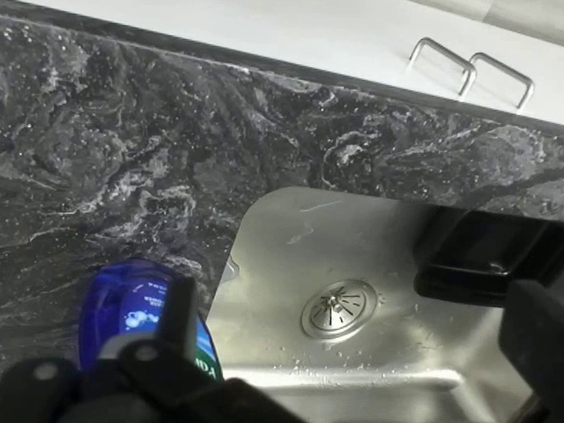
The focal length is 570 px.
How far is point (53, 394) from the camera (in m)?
0.101
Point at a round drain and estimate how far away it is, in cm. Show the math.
Pixel: (339, 308)
Endpoints: (306, 333), (371, 286)
Apparent size = sqrt((371 - 306)^2 + (333 - 286)^2) = 80 px
Physical size ≈ 11.3 cm
Depth = focal length * physical size / apparent size = 570 * 11.3 / 80 = 80.5 cm
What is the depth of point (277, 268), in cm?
71.6
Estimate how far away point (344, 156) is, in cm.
46.0
